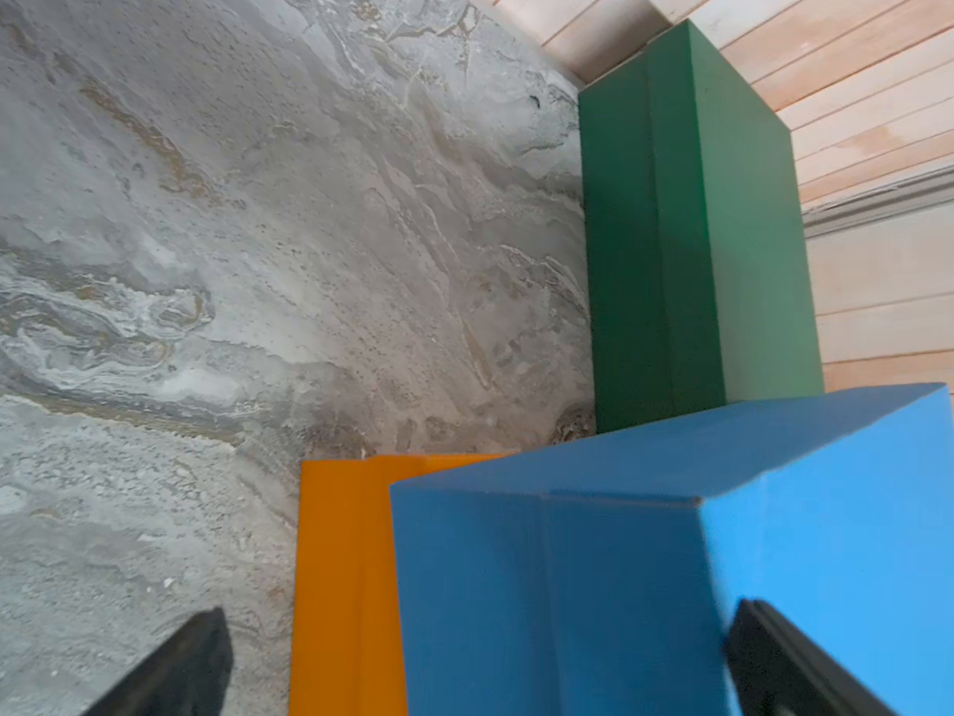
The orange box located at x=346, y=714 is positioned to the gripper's left.
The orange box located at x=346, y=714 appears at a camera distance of 22.0 cm.
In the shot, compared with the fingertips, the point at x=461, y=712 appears lower.
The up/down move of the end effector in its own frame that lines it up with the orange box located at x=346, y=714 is 14.6 cm down.
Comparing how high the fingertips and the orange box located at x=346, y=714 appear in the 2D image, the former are higher.
